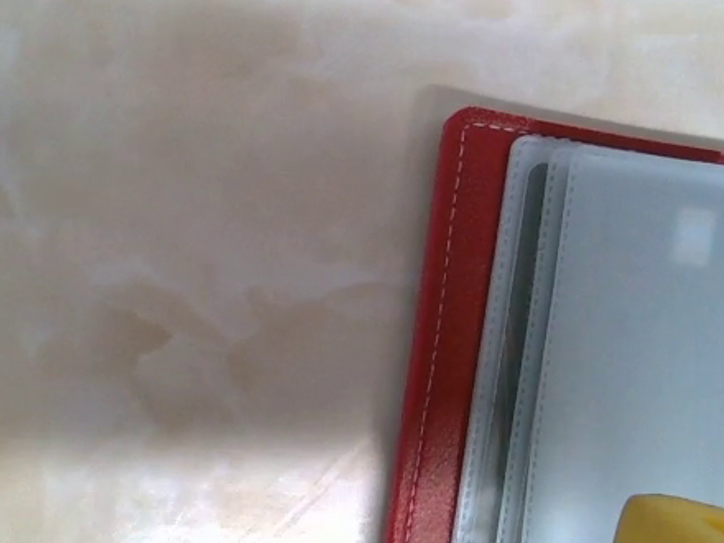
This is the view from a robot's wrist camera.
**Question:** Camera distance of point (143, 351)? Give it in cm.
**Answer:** Point (143, 351) sits about 11.7 centimetres away.

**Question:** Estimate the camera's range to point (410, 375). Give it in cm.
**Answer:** Around 13.0 centimetres.

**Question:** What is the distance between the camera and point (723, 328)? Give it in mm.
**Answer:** Somewhere near 140 millimetres.

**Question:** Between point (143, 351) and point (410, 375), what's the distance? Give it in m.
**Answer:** The distance is about 0.052 metres.

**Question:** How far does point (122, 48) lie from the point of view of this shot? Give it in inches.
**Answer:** Approximately 4.5 inches.

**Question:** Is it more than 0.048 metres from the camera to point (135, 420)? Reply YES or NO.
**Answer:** YES

